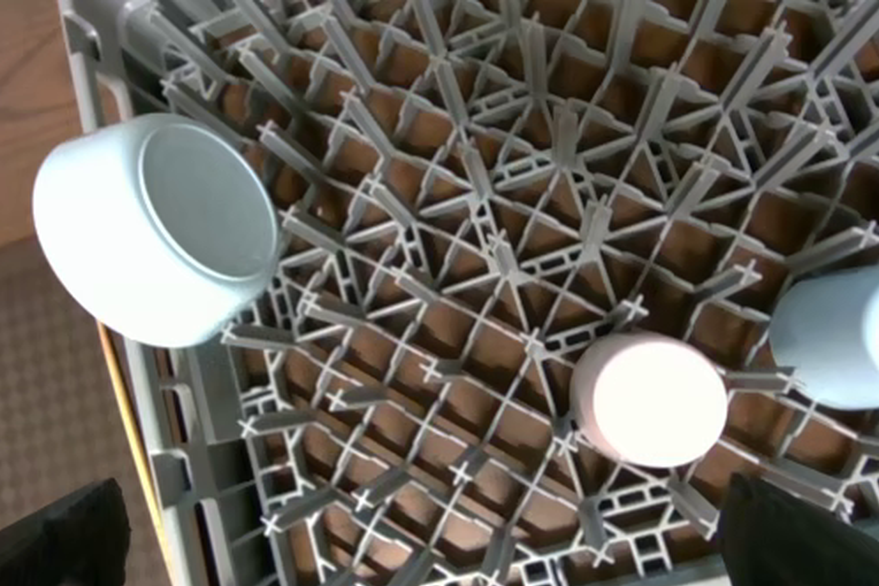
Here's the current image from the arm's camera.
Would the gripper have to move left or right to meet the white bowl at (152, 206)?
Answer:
left
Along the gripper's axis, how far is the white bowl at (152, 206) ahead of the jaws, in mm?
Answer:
170
